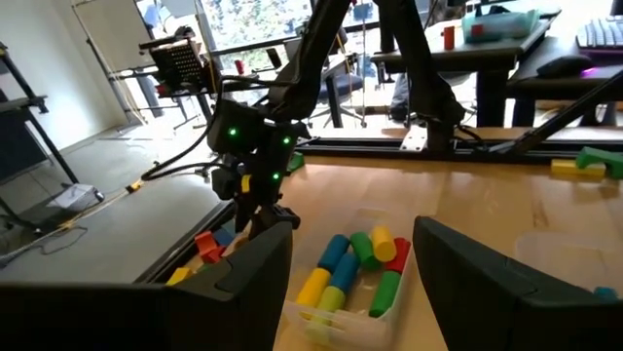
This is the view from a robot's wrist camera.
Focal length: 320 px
Input: Can you measure the spot at (375, 97) to the spot at (575, 52) (m)?
Output: 2.716m.
Input: Is the spot at (27, 176) farther from the camera than the spot at (345, 60), or is it the other way around?
Output: The spot at (27, 176).
Input: Find the depth of the spot at (433, 170). Use m.
Output: 0.659m.
Input: how far is the spot at (379, 210) from the spot at (27, 176) in real life
Use m.
Output: 4.138m.
